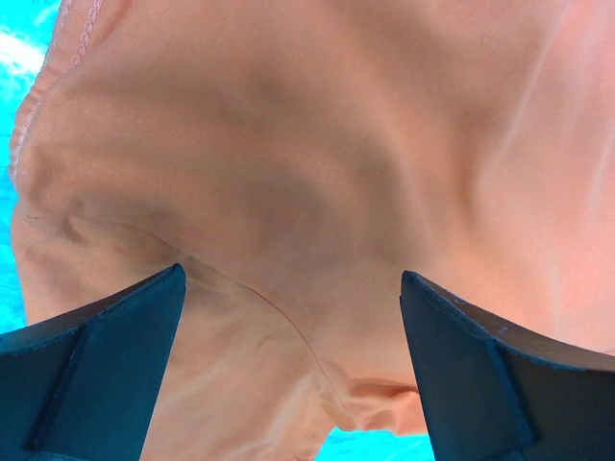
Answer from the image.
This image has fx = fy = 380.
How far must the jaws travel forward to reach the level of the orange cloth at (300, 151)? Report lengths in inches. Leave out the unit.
1.4

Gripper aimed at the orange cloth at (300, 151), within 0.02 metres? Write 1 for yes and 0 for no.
0

